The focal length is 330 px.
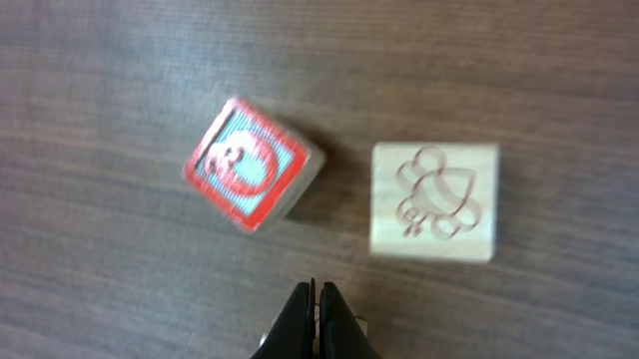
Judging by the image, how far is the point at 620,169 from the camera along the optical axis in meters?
0.099

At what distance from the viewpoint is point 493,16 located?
4.12 inches

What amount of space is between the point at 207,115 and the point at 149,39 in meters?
0.041

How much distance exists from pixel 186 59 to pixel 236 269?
86 mm

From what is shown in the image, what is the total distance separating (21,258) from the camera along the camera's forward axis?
5.96 inches

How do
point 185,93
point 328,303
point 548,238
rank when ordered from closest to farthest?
point 328,303, point 548,238, point 185,93

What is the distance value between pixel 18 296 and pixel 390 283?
0.569 ft

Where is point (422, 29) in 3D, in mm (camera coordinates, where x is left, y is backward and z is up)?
(-36, -109, 51)

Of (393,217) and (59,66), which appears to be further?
(59,66)

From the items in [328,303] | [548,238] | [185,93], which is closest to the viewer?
[328,303]

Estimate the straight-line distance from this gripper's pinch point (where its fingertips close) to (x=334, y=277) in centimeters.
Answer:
2.6

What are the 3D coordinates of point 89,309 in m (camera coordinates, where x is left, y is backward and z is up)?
(0.102, -0.144, -0.059)

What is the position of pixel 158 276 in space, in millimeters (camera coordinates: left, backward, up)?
(67, -136, -41)

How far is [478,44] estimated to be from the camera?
0.106 meters

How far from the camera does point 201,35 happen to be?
12.7 cm

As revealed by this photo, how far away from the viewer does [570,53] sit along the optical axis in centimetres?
10.1

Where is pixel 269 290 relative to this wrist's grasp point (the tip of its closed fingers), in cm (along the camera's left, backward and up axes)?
(1.8, -3.1, -0.9)

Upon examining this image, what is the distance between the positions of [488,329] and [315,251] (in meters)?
0.065

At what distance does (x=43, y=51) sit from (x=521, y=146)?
198 millimetres

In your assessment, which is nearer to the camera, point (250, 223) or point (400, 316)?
point (250, 223)

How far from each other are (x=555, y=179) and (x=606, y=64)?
3.8 cm

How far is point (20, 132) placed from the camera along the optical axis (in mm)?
148

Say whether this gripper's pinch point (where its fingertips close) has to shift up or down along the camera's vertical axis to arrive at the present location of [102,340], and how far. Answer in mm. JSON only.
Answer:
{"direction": "down", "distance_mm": 38}

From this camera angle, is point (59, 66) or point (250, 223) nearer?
point (250, 223)

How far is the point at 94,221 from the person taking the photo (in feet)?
0.465

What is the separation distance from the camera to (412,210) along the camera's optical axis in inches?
3.28

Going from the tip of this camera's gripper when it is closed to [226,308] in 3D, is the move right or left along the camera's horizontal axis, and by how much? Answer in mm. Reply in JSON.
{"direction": "left", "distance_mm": 36}
